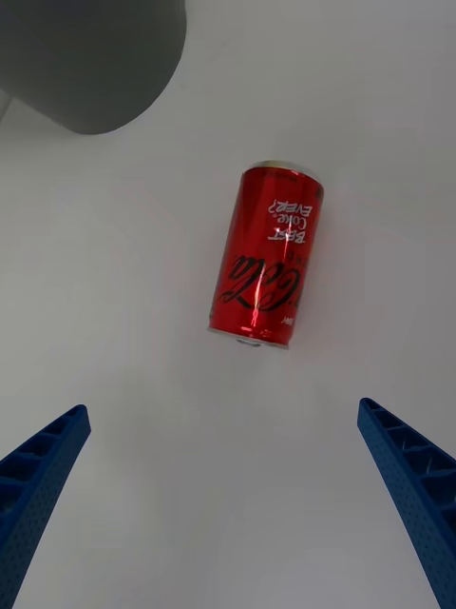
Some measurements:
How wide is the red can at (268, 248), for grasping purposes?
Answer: Around 4.9 cm, I'd say.
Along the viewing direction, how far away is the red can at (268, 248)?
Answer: About 20.8 cm.
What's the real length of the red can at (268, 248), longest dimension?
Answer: Roughly 10.3 cm.
